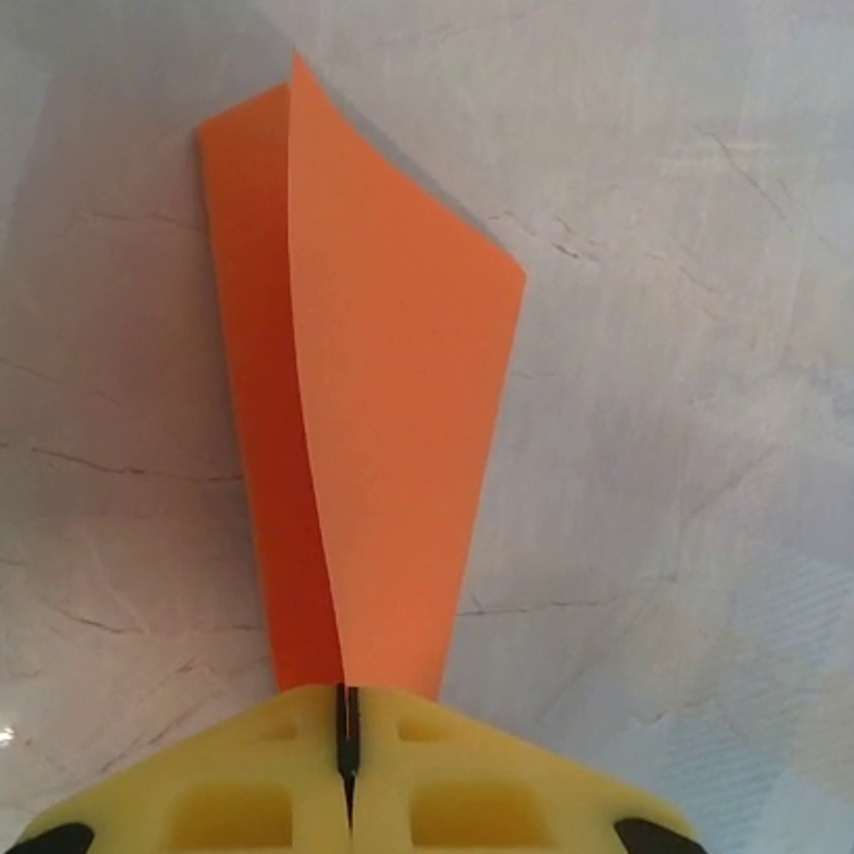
You're looking through the wrist camera. How would you move to aim straight at the orange paper at column 366, row 303? (Unit: centimetres) Right by 0.3cm and up by 3.2cm
camera to the orange paper at column 366, row 303 distance pls
(Unit: centimetres) Approximately 13.0cm
